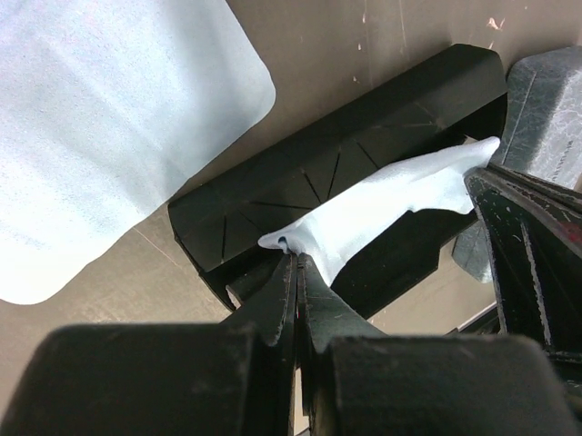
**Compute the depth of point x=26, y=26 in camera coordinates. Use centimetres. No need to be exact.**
10cm.

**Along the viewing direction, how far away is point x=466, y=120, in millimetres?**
195mm.

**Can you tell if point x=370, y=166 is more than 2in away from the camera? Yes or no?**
Yes.

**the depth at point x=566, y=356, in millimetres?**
121mm.

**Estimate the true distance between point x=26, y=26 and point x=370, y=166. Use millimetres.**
125mm.

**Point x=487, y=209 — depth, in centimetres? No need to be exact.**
16cm.

